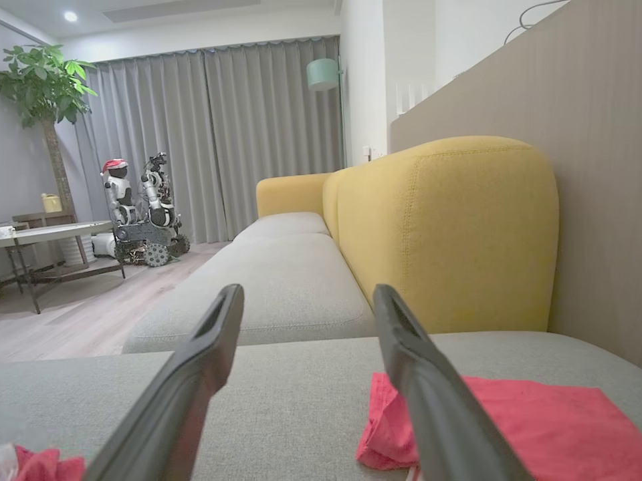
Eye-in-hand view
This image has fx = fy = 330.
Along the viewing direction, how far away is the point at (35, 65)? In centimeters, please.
258.2 cm
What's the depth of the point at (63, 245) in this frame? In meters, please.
2.953 m
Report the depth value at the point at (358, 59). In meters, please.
2.577 m
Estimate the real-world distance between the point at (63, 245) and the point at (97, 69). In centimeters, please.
194.0 cm
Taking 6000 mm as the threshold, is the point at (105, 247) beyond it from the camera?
no
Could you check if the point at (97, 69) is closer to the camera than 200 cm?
no
